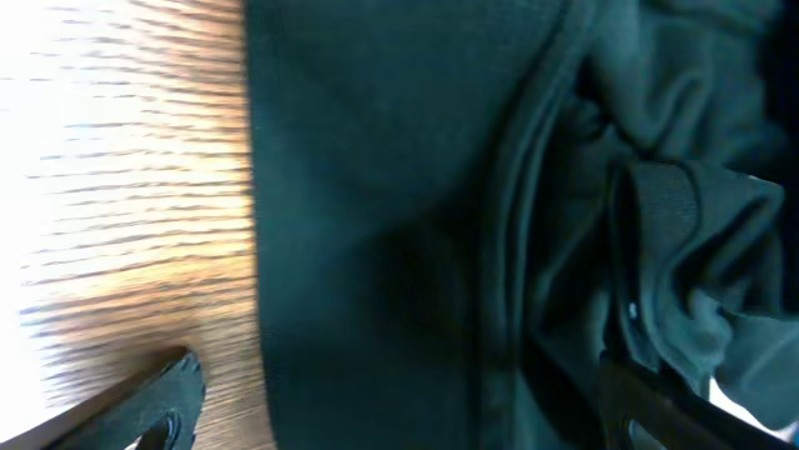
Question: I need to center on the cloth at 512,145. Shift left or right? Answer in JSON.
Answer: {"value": "right"}

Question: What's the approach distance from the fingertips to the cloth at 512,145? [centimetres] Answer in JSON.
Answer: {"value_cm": 3.5}

